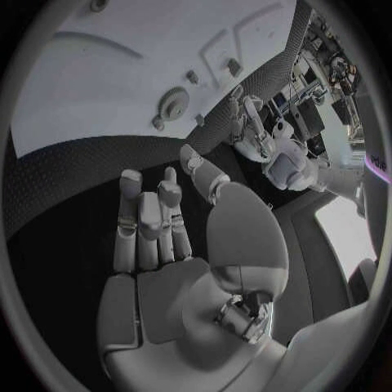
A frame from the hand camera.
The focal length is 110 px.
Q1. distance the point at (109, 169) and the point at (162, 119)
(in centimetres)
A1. 14.9cm

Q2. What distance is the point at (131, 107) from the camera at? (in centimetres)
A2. 12.6cm

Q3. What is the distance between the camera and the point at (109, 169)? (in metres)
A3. 0.200m

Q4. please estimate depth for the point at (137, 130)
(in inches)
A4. 6.8in

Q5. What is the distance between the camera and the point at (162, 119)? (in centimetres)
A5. 17.8cm

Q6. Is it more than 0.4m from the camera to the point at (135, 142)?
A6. no

